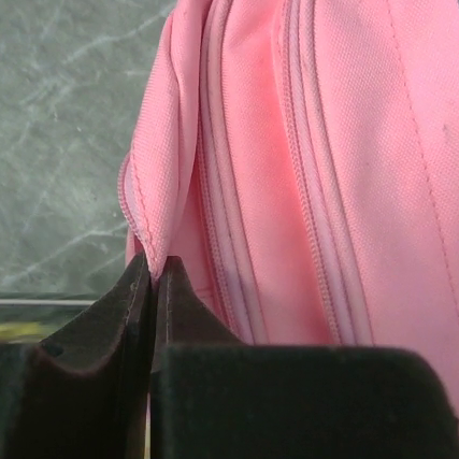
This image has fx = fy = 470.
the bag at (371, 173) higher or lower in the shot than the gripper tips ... higher
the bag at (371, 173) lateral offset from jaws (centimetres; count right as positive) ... 7
